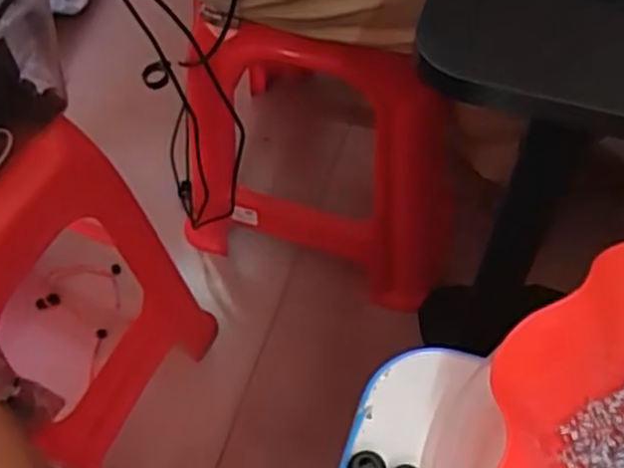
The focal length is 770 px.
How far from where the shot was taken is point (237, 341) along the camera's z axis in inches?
46.15

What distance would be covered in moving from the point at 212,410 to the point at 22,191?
49.7cm

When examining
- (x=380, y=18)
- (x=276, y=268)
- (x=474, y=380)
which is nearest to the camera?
(x=474, y=380)

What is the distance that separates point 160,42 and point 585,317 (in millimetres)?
642

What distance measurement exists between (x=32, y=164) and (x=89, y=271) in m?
0.512

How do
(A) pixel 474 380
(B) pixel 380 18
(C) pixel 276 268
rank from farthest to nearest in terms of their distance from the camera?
(C) pixel 276 268 → (B) pixel 380 18 → (A) pixel 474 380

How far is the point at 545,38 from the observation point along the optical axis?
14.60 inches

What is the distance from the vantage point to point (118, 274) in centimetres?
120.1

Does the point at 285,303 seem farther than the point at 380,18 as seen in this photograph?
Yes

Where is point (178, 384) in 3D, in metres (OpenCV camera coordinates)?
(-0.183, 0.206, 1.053)

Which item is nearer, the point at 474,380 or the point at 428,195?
the point at 474,380

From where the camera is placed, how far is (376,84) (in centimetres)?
86.4

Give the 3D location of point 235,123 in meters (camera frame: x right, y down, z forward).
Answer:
(-0.092, -0.131, 0.925)

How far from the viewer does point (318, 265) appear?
3.789 ft

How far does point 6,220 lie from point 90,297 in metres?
0.494

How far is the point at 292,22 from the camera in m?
0.777

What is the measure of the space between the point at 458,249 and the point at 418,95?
0.296 meters

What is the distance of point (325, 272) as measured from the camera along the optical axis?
116.8 cm

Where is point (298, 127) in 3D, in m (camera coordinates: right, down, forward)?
(-0.025, -0.189, 1.385)

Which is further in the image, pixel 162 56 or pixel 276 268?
pixel 276 268

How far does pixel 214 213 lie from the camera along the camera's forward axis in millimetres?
1057

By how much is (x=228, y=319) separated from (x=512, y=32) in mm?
901

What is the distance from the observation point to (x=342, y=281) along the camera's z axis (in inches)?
45.69
